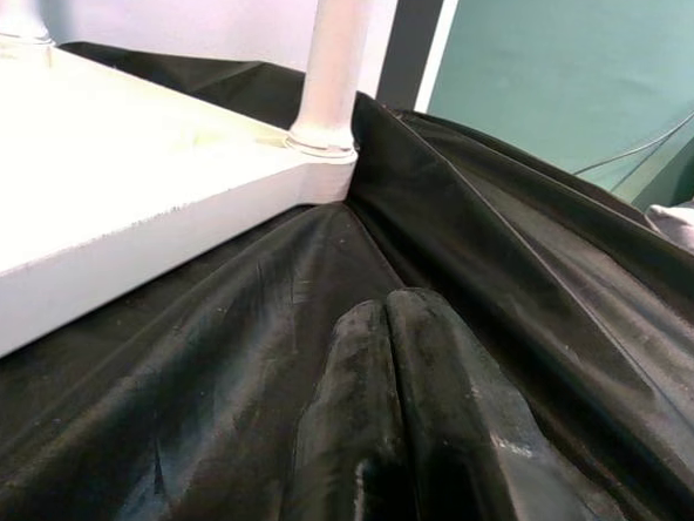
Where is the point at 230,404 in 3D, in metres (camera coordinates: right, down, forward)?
(-0.038, 0.047, 0.157)

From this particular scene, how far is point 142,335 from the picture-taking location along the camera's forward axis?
161 millimetres

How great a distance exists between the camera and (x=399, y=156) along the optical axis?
0.306 meters

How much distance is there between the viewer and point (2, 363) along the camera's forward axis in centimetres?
16.7

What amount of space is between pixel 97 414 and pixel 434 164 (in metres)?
0.216

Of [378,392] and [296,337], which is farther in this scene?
[296,337]

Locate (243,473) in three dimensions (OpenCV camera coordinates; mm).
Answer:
(-31, 63, 140)

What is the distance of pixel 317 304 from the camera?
212 mm

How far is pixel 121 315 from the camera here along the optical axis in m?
0.198

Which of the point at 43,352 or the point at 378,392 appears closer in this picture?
the point at 378,392

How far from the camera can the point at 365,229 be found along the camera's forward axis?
0.927 ft

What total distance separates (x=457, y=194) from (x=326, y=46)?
0.124 metres

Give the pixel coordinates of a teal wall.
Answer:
(585, 69)

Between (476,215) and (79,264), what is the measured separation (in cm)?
17.9

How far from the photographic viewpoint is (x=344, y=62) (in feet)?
0.973

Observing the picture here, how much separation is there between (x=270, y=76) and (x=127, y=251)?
10.40 inches

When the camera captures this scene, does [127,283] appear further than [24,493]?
Yes

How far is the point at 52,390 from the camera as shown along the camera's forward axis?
0.155 metres
